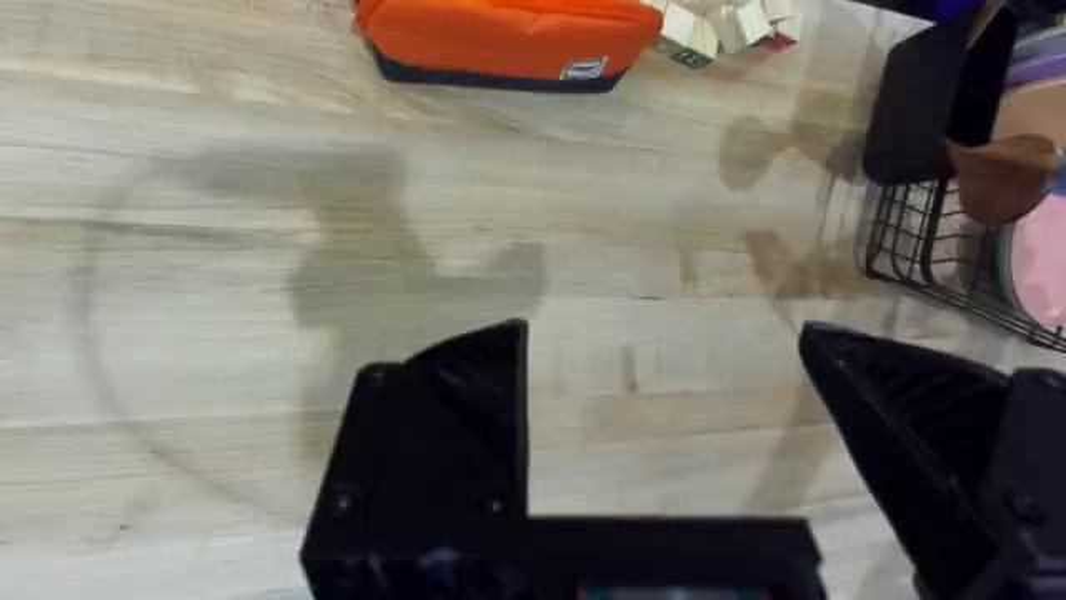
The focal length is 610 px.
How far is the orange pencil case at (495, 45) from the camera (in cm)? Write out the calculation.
Physical size ≈ 21.5 cm
Endpoints: (370, 45), (648, 45)
Size in the image = 648 − 370 = 278 px
Distance from the camera = focal length × physical size ÷ size in the image = 610 × 21.5 ÷ 278 = 47.2 cm
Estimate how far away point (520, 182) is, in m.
0.521
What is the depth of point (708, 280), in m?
0.599
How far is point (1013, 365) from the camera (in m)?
0.778
